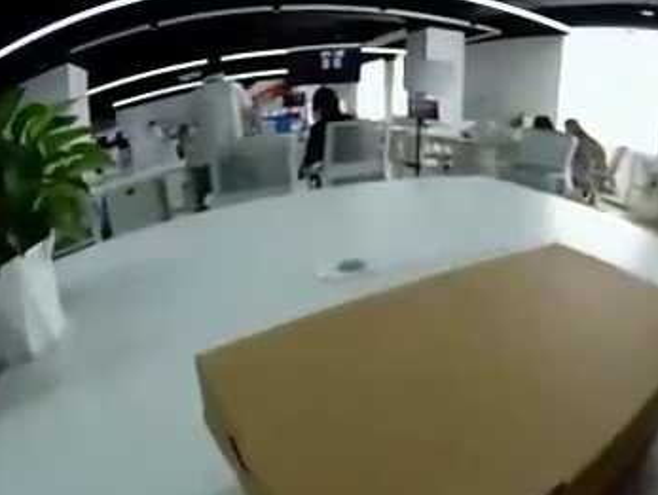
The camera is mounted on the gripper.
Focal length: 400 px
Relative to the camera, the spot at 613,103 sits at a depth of 380.7 centimeters.
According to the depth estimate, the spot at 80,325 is 47.9 centimeters from the camera.
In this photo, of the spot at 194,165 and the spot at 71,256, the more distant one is the spot at 194,165.
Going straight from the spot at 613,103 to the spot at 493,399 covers 528.2 centimeters.
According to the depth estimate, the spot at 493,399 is 12.6 centimeters from the camera.
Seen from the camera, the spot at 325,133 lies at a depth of 244.6 centimeters.
